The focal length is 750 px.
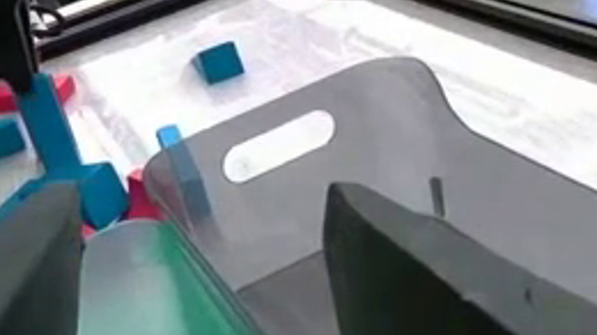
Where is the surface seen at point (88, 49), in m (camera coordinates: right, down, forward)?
(-0.207, -0.116, 0.712)

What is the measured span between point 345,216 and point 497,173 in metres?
0.239

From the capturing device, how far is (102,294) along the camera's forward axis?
305mm

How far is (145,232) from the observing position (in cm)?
30.2

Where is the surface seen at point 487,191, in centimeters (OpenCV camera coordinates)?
(7.6, 0.9, 33.6)

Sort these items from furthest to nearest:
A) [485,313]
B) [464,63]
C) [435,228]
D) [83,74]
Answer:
[83,74] → [464,63] → [435,228] → [485,313]

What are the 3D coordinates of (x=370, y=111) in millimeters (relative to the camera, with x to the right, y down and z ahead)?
(31, -27, 357)

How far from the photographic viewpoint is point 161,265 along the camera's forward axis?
1.011ft

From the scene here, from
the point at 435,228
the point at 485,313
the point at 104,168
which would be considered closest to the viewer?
the point at 485,313

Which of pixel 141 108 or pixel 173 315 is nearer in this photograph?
pixel 173 315

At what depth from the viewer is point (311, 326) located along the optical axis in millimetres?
333

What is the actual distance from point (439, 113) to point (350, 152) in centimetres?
4.4

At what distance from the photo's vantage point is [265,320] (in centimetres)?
34.0

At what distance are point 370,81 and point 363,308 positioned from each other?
0.262 metres

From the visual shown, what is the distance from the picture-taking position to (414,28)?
586 millimetres

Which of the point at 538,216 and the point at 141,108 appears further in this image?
the point at 141,108

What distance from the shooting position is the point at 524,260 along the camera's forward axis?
12.97 inches

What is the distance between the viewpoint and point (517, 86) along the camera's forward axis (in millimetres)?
480

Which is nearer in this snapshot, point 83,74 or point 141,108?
point 141,108

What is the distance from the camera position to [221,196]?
1.111 ft

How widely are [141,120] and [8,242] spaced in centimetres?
47.6

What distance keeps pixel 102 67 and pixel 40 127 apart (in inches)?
8.74

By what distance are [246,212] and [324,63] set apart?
24.3cm
